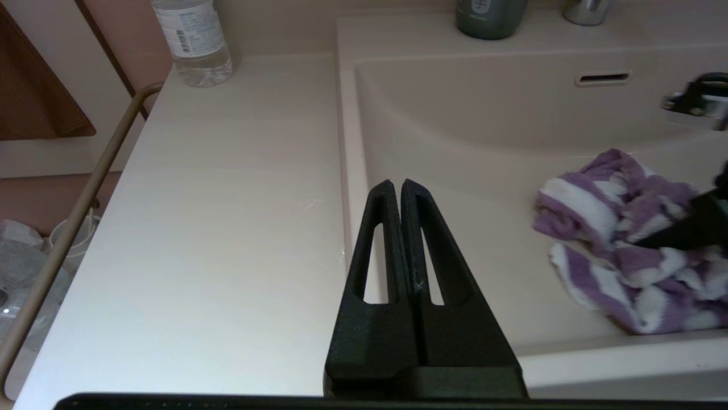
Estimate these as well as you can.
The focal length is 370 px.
Q: How far is the spot at (x=184, y=286) from where the picture was taken?
A: Around 11.5in.
Q: In this picture, how far from the camera is the spot at (x=376, y=46)?
A: Around 16.4in.
Q: 30in: is the spot at (x=268, y=196) farther than that from the camera? Return a boolean.
A: False
Q: please estimate depth for the spot at (x=160, y=64)
A: Around 20.6in.
